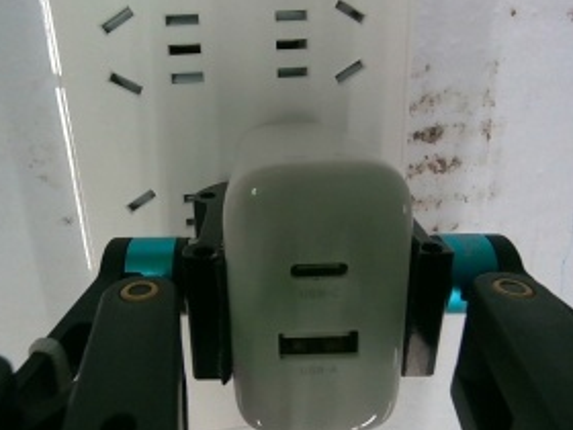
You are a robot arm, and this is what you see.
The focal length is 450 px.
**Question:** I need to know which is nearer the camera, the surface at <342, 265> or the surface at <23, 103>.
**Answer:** The surface at <342, 265>

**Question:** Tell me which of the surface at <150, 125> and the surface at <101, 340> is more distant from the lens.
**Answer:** The surface at <150, 125>

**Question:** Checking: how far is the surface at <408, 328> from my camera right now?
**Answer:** Approx. 0.085 m

